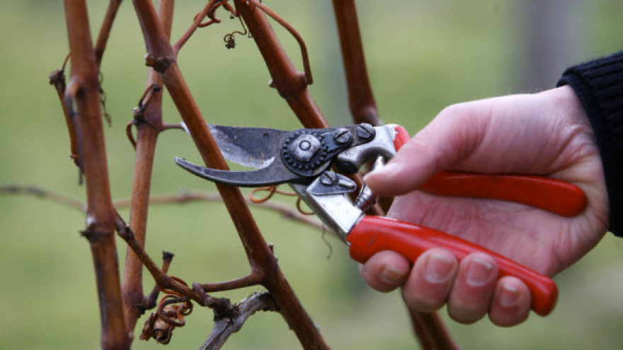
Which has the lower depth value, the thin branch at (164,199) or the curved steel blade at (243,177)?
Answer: The curved steel blade
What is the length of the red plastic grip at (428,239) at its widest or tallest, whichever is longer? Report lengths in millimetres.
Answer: Approx. 106 mm
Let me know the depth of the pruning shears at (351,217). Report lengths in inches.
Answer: Approx. 21.6 in
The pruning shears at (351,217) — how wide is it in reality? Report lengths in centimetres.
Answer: Approx. 7.2 cm
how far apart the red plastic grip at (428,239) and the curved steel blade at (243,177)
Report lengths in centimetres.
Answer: Approx. 9.9 cm
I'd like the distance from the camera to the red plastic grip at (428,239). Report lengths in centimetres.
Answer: Approx. 54.6 cm
